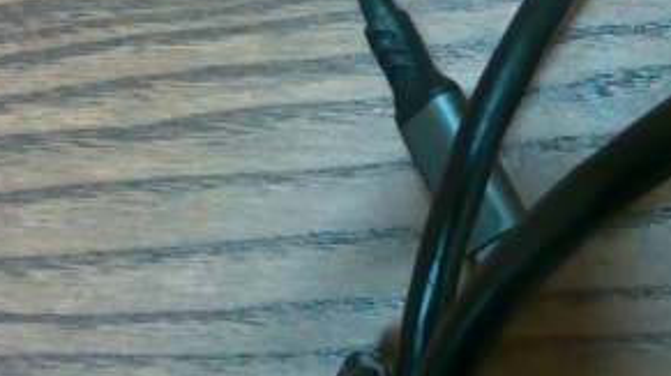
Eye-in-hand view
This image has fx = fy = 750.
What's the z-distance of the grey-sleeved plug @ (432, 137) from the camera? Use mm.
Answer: Its depth is about 106 millimetres.
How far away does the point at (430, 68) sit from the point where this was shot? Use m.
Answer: Somewhere near 0.109 metres.
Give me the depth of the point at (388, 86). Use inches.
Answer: Its depth is about 4.4 inches.
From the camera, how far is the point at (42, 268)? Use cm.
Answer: The depth is 12.2 centimetres.
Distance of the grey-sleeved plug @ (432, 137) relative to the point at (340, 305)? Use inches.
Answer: It comes to 1.1 inches.
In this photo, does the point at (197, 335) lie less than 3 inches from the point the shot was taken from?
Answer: No.
